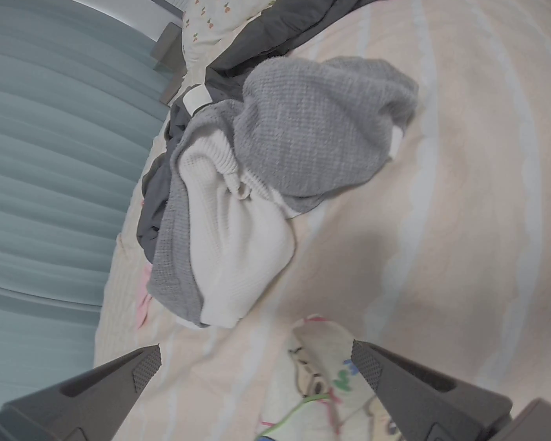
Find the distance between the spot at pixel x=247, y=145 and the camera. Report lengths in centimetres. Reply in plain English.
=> The camera is 14.0 cm from the spot at pixel x=247, y=145.
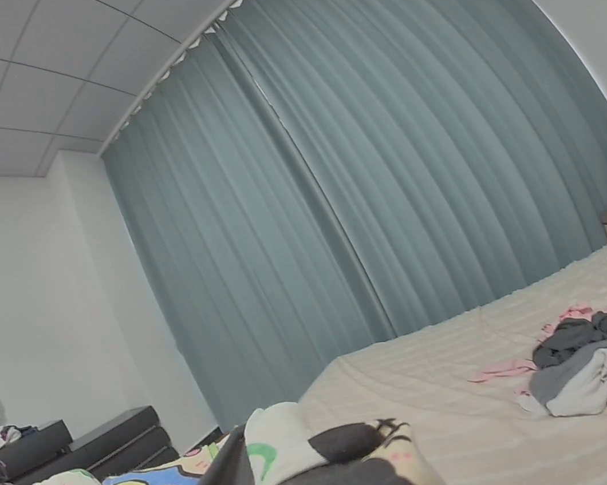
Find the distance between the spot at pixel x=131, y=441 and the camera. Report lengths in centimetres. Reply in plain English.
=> The camera is 151.7 cm from the spot at pixel x=131, y=441.
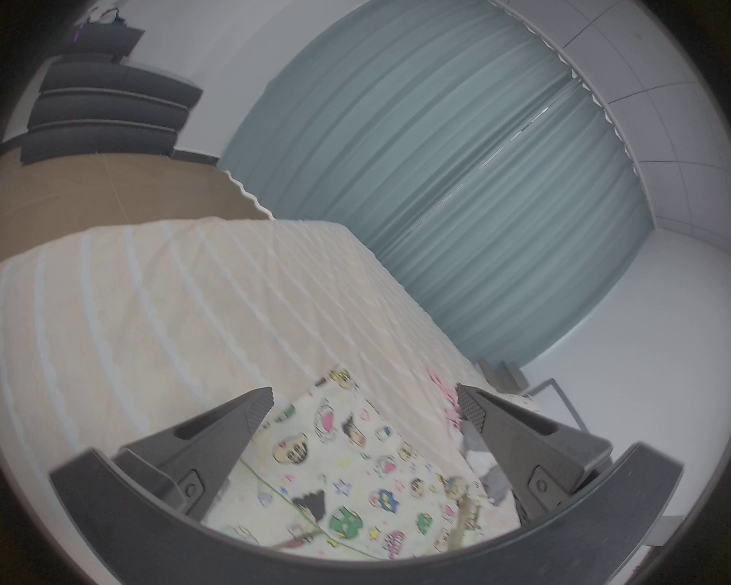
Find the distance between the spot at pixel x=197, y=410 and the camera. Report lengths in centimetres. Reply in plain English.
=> The camera is 15.4 cm from the spot at pixel x=197, y=410.
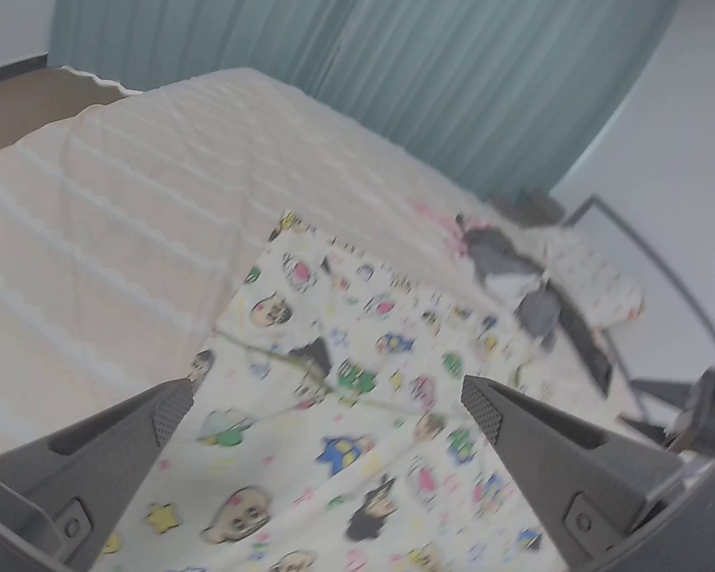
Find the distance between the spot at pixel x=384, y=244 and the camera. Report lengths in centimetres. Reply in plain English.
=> The camera is 53.7 cm from the spot at pixel x=384, y=244.
